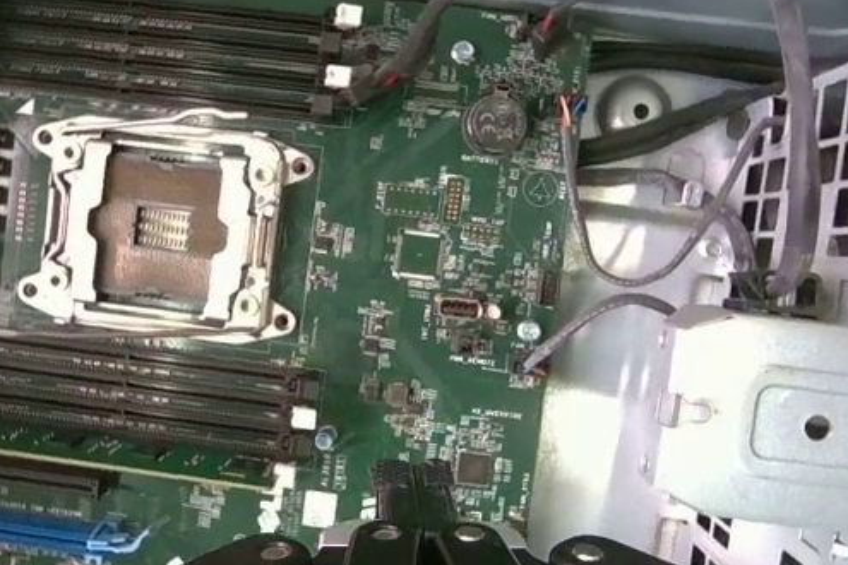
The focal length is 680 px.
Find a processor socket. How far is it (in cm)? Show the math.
Location: (160, 231)
Endpoints: (46, 213), (274, 239)
Size in pixels = sqrt((274 - 46)^2 + (239 - 213)^2) = 229 px
True size: about 8.4 cm
Distance from the camera = focal length * true size / size in pixels = 680 * 8.4 / 229 = 24.9 cm
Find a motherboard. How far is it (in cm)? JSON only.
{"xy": [422, 197], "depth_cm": 24.2}
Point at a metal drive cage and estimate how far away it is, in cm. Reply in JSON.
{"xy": [782, 420], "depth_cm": 16.0}
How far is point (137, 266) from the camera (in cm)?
24.4
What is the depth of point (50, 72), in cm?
24.4
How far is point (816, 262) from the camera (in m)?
0.19
